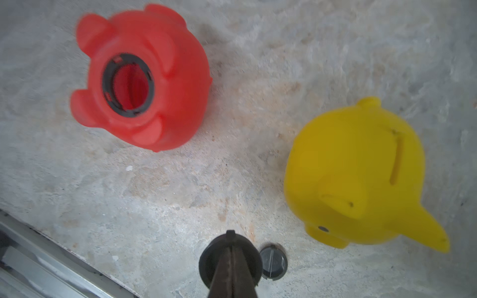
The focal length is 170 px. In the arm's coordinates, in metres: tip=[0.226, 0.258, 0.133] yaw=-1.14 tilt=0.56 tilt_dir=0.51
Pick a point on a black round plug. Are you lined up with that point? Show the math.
Black round plug: pixel (206, 260)
Going straight down, the gripper lands at: (236, 209)
Error right in the picture ~ -0.013 m
Error up in the picture ~ -0.002 m
Picture right, in the arm's axes = (cos(yaw), sin(yaw)) = (cos(-1.14), sin(-1.14)) = (0.418, -0.909)
Picture up, in the arm's axes = (-sin(yaw), cos(yaw)) = (0.909, 0.418)
Move = error right * picture right + error up * picture up = -0.013 * (0.418, -0.909) + (-0.002) * (0.909, 0.418) = (-0.007, 0.011) m
Goal = tip + move = (0.226, 0.258) + (-0.007, 0.011) = (0.219, 0.269) m
Distance to move = sqrt((-0.007)**2 + 0.011**2) = 0.013 m
Lined up (within 0.02 m)? 0.013 < 0.02, so yes
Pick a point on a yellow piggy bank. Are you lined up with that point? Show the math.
Yellow piggy bank: pixel (356, 175)
Going straight down, the gripper lands at: (236, 209)
Error right in the picture ~ 0.083 m
Error up in the picture ~ 0.041 m
Picture right, in the arm's axes = (cos(yaw), sin(yaw)) = (cos(-1.14), sin(-1.14)) = (0.418, -0.909)
Picture up, in the arm's axes = (-sin(yaw), cos(yaw)) = (0.909, 0.418)
Move = error right * picture right + error up * picture up = 0.083 * (0.418, -0.909) + 0.041 * (0.909, 0.418) = (0.072, -0.058) m
Goal = tip + move = (0.226, 0.258) + (0.072, -0.058) = (0.298, 0.200) m
Distance to move = sqrt(0.072**2 + (-0.058)**2) = 0.092 m
Lined up (within 0.02 m)? 0.092 >= 0.02, so no
